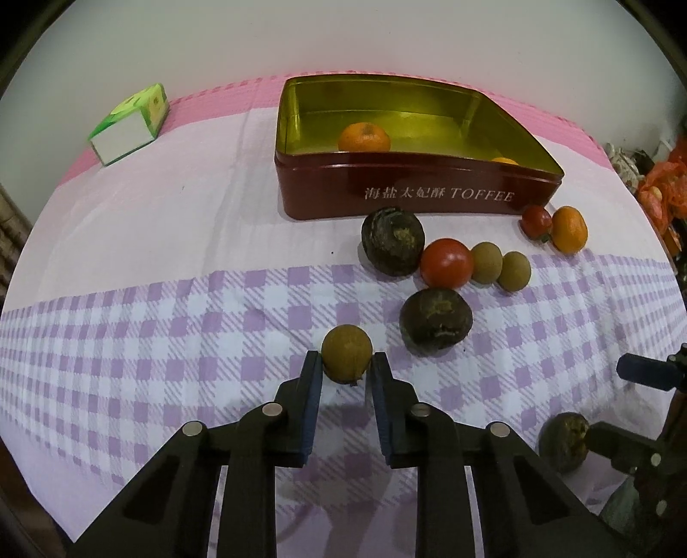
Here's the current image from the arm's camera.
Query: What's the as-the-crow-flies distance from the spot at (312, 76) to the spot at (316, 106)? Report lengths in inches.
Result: 1.5 inches
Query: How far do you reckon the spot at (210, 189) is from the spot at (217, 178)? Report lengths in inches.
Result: 0.6 inches
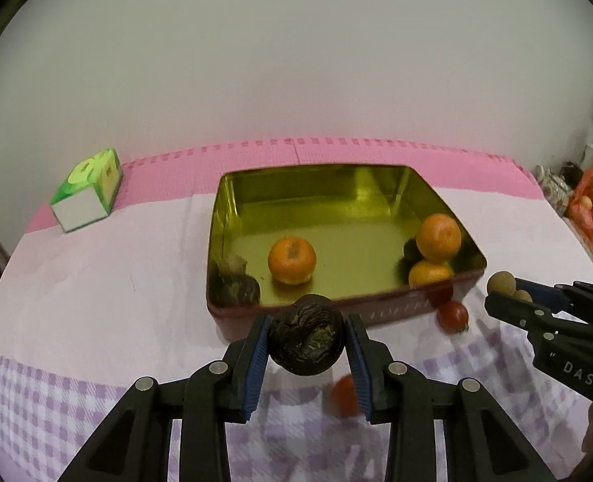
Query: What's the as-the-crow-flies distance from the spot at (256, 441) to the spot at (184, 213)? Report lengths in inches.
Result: 10.1 inches
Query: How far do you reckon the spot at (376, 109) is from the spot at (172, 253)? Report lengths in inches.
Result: 16.3 inches
